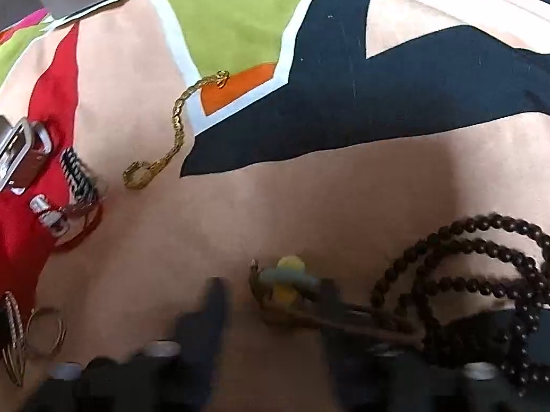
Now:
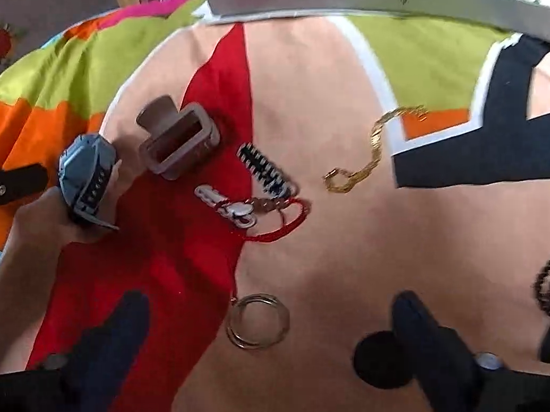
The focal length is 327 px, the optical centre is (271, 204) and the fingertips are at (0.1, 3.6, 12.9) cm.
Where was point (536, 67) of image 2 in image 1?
out of view
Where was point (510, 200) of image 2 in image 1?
[328, 176]
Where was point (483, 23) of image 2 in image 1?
out of view
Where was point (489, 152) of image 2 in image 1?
[299, 114]
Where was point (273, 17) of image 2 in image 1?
[103, 6]
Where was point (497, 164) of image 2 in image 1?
[310, 128]
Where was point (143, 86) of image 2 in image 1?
[2, 104]
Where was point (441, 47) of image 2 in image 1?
out of view
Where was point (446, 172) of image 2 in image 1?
[243, 149]
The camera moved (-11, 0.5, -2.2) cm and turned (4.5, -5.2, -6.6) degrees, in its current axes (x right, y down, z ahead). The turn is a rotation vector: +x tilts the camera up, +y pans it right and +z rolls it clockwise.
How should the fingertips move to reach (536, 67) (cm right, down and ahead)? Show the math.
In image 1: out of view, so can't triangulate
Depth: about 16.5 cm
Right of the camera: about 19.6 cm
Down from the camera: about -10.2 cm
From the fingertips = (right, down, depth) - fingertips = (19.6, -10.2, 16.5) - (0.1, 3.6, 12.9) = (19.5, -13.8, 3.6) cm
Between the fingers? no
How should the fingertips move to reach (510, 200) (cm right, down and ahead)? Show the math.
In image 1: (328, 176)
Lens distortion: too large to triangulate
Depth: about 16.4 cm
Right of the camera: about 15.0 cm
Down from the camera: about -0.3 cm
From the fingertips = (right, down, depth) - fingertips = (15.0, -0.3, 16.4) - (0.1, 3.6, 12.9) = (14.9, -3.9, 3.5) cm
Between the fingers? no
